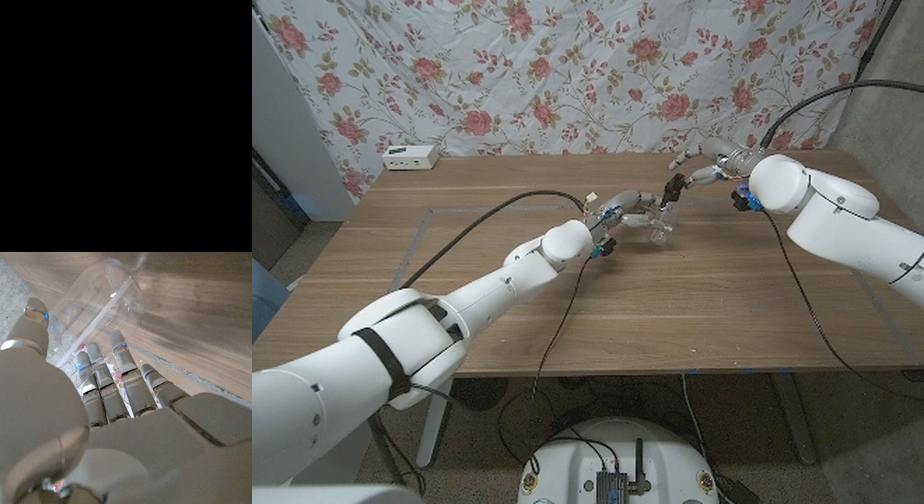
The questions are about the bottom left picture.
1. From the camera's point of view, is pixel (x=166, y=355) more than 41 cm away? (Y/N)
N
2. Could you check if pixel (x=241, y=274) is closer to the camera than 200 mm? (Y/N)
Y
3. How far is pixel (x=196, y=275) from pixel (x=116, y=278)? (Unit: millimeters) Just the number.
55
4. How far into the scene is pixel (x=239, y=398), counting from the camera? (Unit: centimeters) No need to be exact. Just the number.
20
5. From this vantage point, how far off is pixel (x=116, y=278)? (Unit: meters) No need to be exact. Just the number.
0.13
